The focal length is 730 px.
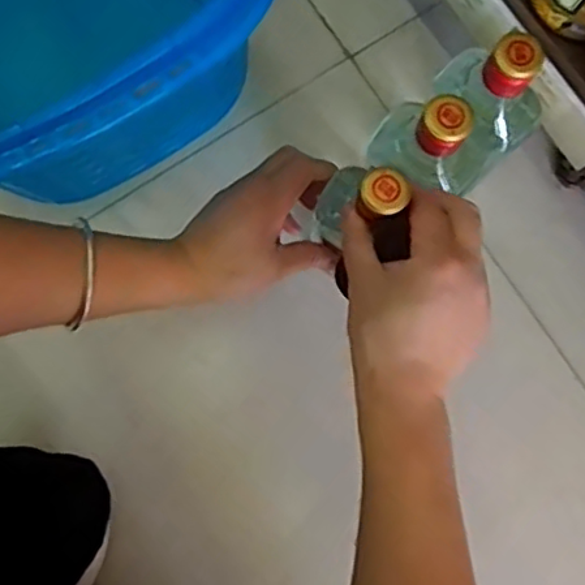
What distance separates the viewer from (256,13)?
1.380ft

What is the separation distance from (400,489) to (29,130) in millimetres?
279

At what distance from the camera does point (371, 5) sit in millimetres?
681

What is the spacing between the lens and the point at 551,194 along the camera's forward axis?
0.644m

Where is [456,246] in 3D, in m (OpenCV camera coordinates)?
(0.091, -0.027, 0.406)

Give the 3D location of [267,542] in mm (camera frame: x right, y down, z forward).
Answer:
(-22, 215, 669)

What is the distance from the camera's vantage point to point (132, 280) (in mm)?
450

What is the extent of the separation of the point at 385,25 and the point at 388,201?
340 millimetres

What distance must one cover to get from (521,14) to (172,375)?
1.458ft

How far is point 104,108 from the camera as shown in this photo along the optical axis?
16.24 inches

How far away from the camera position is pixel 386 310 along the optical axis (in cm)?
39.3

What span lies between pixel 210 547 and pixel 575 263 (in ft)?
1.327

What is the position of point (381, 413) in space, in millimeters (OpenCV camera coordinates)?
(46, 61, 391)

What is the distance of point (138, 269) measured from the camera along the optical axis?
45.4 centimetres

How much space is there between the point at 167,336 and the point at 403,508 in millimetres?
394

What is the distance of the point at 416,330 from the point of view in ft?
1.291

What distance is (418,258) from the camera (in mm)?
401

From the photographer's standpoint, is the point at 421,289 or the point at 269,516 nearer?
the point at 421,289

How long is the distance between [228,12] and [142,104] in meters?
0.076
